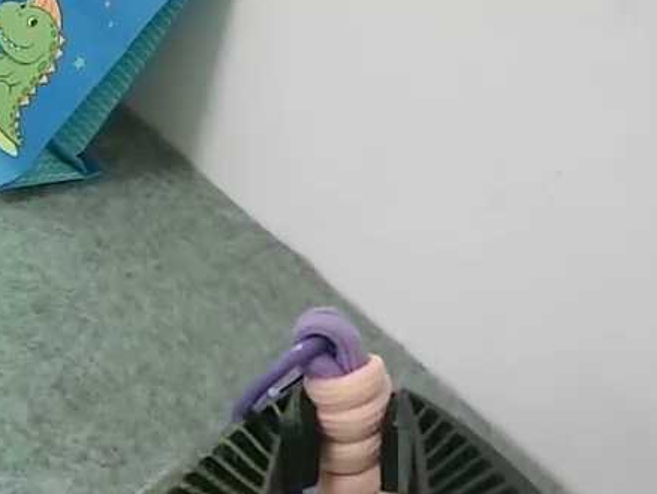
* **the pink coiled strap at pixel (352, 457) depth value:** 4.9 inches.
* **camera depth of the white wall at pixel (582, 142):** 15.5 inches.
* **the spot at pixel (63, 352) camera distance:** 17.3 inches.
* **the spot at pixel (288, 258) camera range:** 22.2 inches.
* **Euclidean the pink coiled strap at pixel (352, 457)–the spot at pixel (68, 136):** 18.4 inches.
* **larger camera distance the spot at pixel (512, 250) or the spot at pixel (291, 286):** The spot at pixel (291, 286).
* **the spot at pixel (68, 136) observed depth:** 21.0 inches.
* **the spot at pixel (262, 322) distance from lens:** 19.8 inches.
